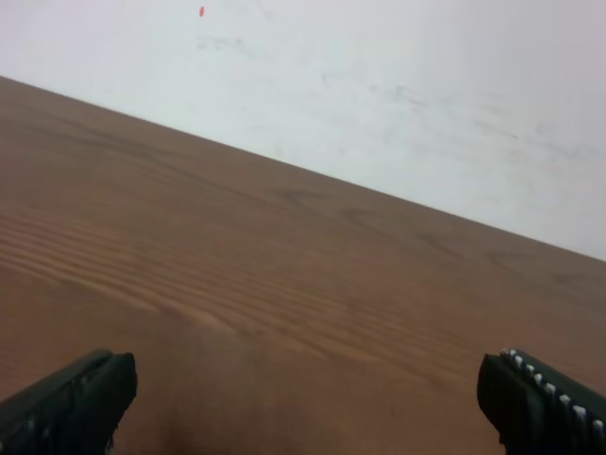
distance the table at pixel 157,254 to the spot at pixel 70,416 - 12.0 inches.
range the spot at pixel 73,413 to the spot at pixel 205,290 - 10.8 inches.
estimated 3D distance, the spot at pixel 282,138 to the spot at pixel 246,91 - 3.2 inches.
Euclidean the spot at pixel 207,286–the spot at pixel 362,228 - 9.1 inches.
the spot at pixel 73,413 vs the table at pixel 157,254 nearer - The spot at pixel 73,413.
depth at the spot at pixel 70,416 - 3.0 inches.
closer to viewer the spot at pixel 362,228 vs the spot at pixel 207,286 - The spot at pixel 207,286.
